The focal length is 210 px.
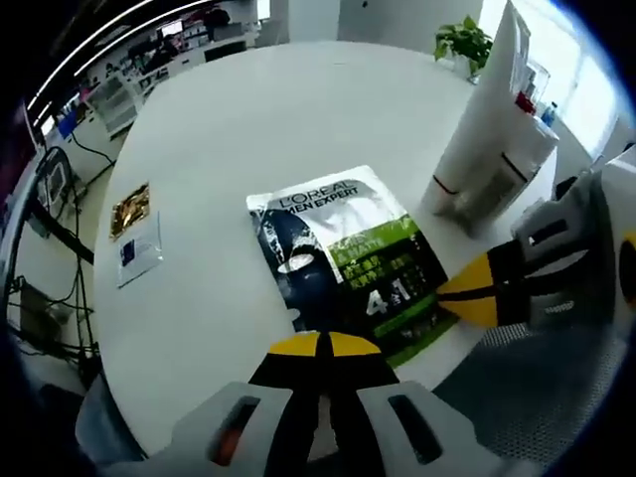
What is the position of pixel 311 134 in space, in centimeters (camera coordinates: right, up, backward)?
(-1.2, 11.9, -22.2)

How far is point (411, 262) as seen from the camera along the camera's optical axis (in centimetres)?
14.5

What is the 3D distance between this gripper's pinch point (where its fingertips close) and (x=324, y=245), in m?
0.051

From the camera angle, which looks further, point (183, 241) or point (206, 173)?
point (206, 173)

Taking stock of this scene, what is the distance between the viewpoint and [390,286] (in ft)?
0.445

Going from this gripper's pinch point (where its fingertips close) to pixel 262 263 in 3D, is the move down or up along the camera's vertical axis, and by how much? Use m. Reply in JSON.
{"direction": "up", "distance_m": 0.032}

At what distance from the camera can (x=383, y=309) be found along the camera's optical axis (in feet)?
0.421

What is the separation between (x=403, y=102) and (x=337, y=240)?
312 mm

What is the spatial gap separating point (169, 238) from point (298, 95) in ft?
0.937

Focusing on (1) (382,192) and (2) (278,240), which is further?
(1) (382,192)

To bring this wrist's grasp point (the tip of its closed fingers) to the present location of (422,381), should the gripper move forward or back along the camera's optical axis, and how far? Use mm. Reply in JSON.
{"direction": "back", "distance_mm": 20}

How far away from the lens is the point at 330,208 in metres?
0.165

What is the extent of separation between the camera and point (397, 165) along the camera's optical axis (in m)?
0.200

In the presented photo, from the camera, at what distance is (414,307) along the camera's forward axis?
12.9 centimetres

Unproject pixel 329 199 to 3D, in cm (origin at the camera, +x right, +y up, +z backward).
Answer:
(0.6, 3.1, -16.8)

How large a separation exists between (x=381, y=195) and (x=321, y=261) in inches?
3.17

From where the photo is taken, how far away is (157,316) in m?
0.117

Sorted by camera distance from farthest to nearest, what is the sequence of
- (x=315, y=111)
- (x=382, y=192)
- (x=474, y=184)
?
(x=315, y=111) > (x=382, y=192) > (x=474, y=184)

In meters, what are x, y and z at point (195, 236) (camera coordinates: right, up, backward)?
(-0.106, 0.002, -0.153)

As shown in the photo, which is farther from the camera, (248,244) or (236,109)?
(236,109)

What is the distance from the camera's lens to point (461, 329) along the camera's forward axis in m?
0.121

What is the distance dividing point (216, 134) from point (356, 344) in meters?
0.279

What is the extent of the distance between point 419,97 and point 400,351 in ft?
1.437

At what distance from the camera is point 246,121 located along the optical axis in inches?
9.47

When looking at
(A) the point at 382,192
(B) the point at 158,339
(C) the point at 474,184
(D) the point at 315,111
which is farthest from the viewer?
(D) the point at 315,111

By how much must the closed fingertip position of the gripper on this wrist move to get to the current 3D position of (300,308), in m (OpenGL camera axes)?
(-0.011, 0.005, -0.005)

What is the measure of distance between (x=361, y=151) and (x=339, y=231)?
10.6 cm
